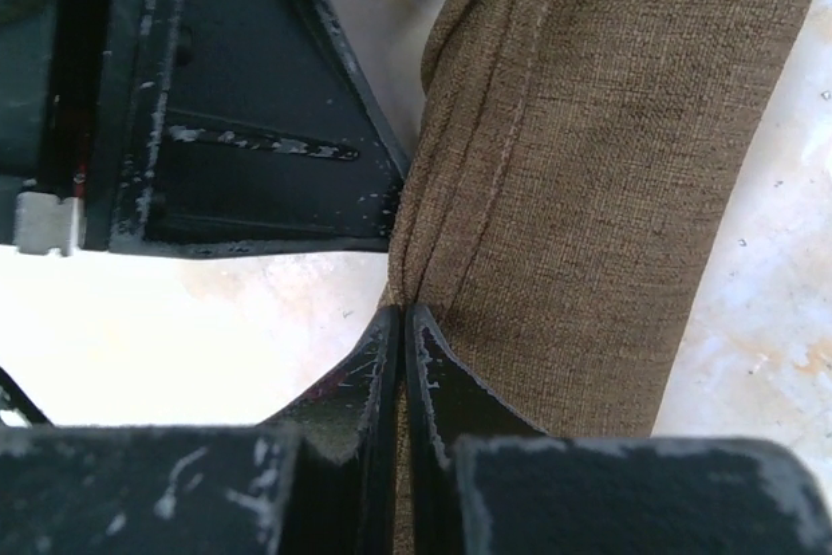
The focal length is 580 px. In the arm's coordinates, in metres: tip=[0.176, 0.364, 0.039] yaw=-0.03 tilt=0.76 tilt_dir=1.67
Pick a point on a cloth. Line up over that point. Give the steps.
Cloth: pixel (618, 24)
Spot straight below the gripper: (415, 296)
Offset right in the image ~ 0.052 m
Offset up in the image ~ 0.073 m
Image right, in the arm's axes = (cos(yaw), sin(yaw)) = (cos(-0.03), sin(-0.03)) = (1.000, -0.030)
Image up, in the arm's axes = (-sin(yaw), cos(yaw)) = (0.030, 1.000)
Move = offset right * image right + offset up * image up = 0.052 * (1.000, -0.030) + 0.073 * (0.030, 1.000) = (0.054, 0.071) m
Goal = tip + move = (0.176, 0.364) + (0.054, 0.071) = (0.230, 0.435) m
Length of the move = sqrt(0.054**2 + 0.071**2) = 0.089 m
Lined up before the move (within 0.02 m)? 0.089 >= 0.02, so no
